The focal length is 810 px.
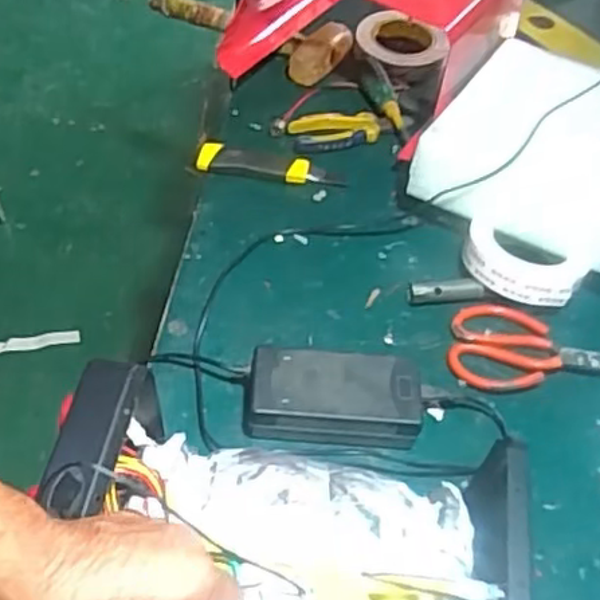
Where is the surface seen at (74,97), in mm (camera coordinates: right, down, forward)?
(-612, -550, 2145)

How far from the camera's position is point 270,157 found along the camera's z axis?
0.928 m

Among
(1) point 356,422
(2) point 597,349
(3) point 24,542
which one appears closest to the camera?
(3) point 24,542

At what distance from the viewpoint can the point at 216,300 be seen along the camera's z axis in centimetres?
81.2

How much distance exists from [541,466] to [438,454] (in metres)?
0.089

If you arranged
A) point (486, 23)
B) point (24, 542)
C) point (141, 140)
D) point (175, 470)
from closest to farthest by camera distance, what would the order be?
point (24, 542) < point (175, 470) < point (486, 23) < point (141, 140)

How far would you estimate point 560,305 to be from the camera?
2.671 ft

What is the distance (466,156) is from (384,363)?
0.247 metres

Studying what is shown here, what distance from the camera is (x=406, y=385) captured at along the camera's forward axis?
2.348ft

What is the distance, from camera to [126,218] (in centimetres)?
182.9

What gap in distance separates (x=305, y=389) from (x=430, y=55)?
22.59 inches

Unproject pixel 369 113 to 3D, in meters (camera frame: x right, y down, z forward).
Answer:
(0.084, -0.228, 0.991)

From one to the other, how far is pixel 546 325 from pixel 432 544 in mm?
327

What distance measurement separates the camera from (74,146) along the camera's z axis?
6.570 ft

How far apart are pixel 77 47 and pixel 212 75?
0.390 m

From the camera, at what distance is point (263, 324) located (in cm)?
79.3

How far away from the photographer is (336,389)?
27.61 inches

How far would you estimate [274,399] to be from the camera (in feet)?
2.271

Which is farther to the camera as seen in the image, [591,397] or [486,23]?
[486,23]

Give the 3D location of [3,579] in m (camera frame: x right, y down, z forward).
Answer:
(-0.138, 0.130, 0.368)

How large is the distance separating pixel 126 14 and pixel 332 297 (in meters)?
1.625

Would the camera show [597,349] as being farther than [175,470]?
Yes

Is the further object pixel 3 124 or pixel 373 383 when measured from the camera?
pixel 3 124
